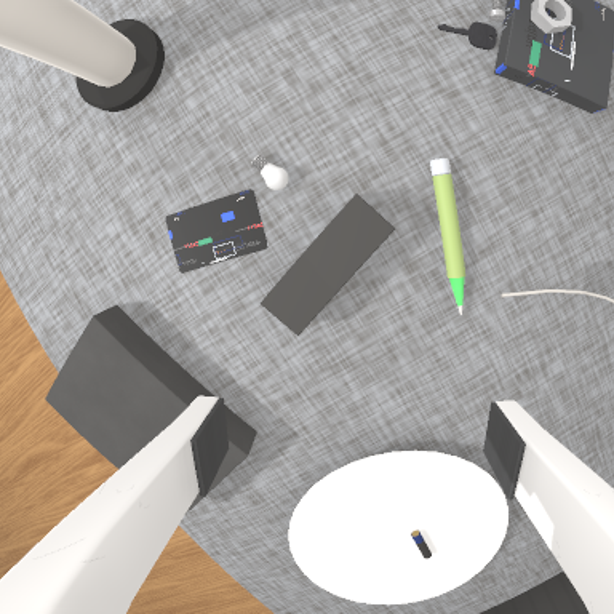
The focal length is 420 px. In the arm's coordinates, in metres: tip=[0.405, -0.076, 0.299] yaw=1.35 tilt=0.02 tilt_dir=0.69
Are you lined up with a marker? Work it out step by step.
Marker: pixel (450, 227)
Spot straight below the gripper: (350, 300)
Offset right in the image ≈ 0.080 m
Offset up in the image ≈ 0.066 m
Image right, in the arm's axes = (cos(yaw), sin(yaw)) = (cos(1.35), sin(1.35)) = (0.219, 0.976)
Image up, in the arm's axes = (-sin(yaw), cos(yaw)) = (-0.976, 0.219)
Move = offset right · image right + offset up · image up = 0.080 · (0.219, 0.976) + 0.066 · (-0.976, 0.219) = (-0.047, 0.093) m
New position = tip + move = (0.405, -0.076) + (-0.047, 0.093) = (0.358, 0.017) m
Length of the move = √((-0.047)² + 0.093²) = 0.104 m
Lined up (within 0.02 m)? 0.104 ≥ 0.02, so no
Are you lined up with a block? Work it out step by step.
Block: pixel (326, 264)
Spot straight below the gripper: (350, 300)
Offset right in the image ≈ -0.019 m
Offset up in the image ≈ 0.037 m
Image right, in the arm's axes = (cos(yaw), sin(yaw)) = (cos(1.35), sin(1.35)) = (0.219, 0.976)
Image up, in the arm's axes = (-sin(yaw), cos(yaw)) = (-0.976, 0.219)
Move = offset right · image right + offset up · image up = -0.019 · (0.219, 0.976) + 0.037 · (-0.976, 0.219) = (-0.040, -0.010) m
New position = tip + move = (0.405, -0.076) + (-0.040, -0.010) = (0.365, -0.086) m
Length of the move = √((-0.040)² + (-0.010)²) = 0.041 m
Lined up (within 0.02 m)? 0.041 ≥ 0.02, so no
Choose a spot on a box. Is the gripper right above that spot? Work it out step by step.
Box: pixel (131, 394)
Spot straight below the gripper: (350, 300)
Offset right in the image ≈ -0.196 m
Offset up in the image ≈ -0.079 m
Image right, in the arm's axes = (cos(yaw), sin(yaw)) = (cos(1.35), sin(1.35)) = (0.219, 0.976)
Image up, in the arm's axes = (-sin(yaw), cos(yaw)) = (-0.976, 0.219)
Move = offset right · image right + offset up · image up = -0.196 · (0.219, 0.976) + (-0.079) · (-0.976, 0.219) = (0.034, -0.209) m
New position = tip + move = (0.405, -0.076) + (0.034, -0.209) = (0.439, -0.285) m
Length of the move = √(0.034² + (-0.209)²) = 0.212 m
Lined up (within 0.02 m)? 0.212 ≥ 0.02, so no
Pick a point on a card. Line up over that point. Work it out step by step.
Card: pixel (216, 231)
Spot straight below the gripper: (350, 300)
Offset right in the image ≈ -0.118 m
Offset up in the image ≈ 0.060 m
Image right, in the arm's axes = (cos(yaw), sin(yaw)) = (cos(1.35), sin(1.35)) = (0.219, 0.976)
Image up, in the arm's axes = (-sin(yaw), cos(yaw)) = (-0.976, 0.219)
Move = offset right · image right + offset up · image up = -0.118 · (0.219, 0.976) + 0.060 · (-0.976, 0.219) = (-0.084, -0.102) m
New position = tip + move = (0.405, -0.076) + (-0.084, -0.102) = (0.321, -0.178) m
Length of the move = √((-0.084)² + (-0.102)²) = 0.132 m
Lined up already (within 0.02 m)? 0.132 ≥ 0.02, so no
